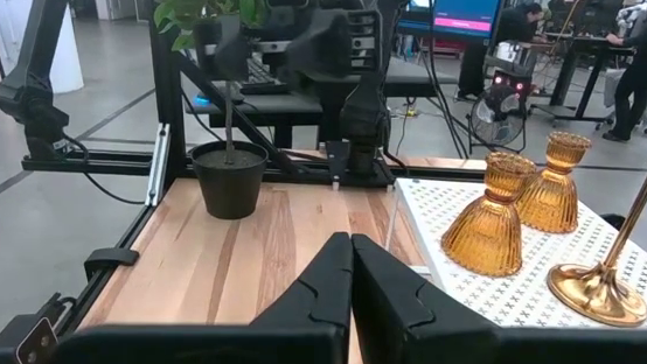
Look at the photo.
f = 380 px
The surface at x=271, y=41 — depth in centimetres? Number only. 37.6
Hey, which is nearer the camera, the surface at x=229, y=301 or the surface at x=583, y=105? surface at x=229, y=301
How far is the surface at x=271, y=41 located from the surface at x=583, y=105 in centimetres? Number only. 517.3
Distance, the surface at x=229, y=301 to the surface at x=403, y=247 in centimetres? Number only. 26.9
Estimate the distance between the camera and the surface at x=147, y=239. Answer in centimetres. Number only. 53.9
